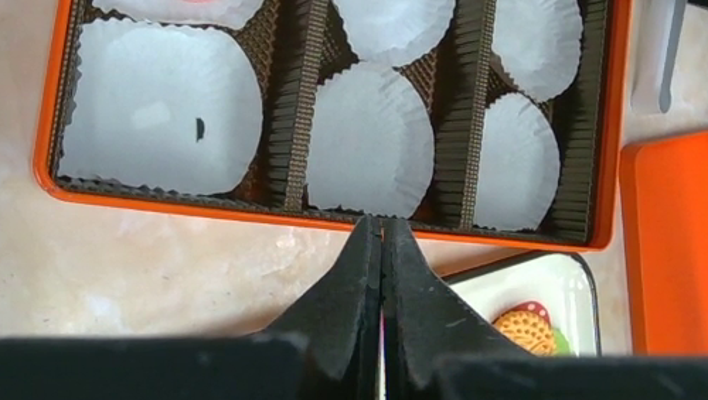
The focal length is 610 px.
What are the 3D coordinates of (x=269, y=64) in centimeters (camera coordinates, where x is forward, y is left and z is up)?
(31.6, 4.3, 7.1)

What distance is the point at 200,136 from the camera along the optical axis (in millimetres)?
308

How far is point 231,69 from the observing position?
308mm

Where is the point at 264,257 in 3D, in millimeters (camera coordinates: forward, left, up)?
(332, 47, -30)

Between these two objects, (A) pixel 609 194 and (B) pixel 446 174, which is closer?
(B) pixel 446 174

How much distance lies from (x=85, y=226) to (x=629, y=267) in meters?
0.390

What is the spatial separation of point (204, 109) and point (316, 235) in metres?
0.093

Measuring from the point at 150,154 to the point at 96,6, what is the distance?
7.2 cm

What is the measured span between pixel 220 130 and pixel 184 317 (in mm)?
95

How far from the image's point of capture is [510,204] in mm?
397

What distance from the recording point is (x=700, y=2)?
1.475 feet

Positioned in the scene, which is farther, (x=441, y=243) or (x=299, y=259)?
(x=441, y=243)

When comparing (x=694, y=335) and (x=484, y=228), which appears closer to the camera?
(x=484, y=228)

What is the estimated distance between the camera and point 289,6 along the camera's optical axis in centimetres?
30.7

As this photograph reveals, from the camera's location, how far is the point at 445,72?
14.13 inches

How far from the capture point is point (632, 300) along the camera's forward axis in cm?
47.9

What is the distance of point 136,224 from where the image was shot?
0.299 m

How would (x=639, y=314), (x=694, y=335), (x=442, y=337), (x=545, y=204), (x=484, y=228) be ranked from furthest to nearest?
(x=694, y=335), (x=639, y=314), (x=545, y=204), (x=484, y=228), (x=442, y=337)

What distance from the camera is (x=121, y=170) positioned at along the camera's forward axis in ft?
0.957

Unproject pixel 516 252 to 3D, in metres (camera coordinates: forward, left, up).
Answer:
(0.411, -0.109, -0.035)

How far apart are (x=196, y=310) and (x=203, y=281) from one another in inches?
0.56

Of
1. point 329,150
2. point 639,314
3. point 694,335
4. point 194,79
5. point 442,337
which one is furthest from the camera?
point 694,335

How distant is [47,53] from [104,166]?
56mm
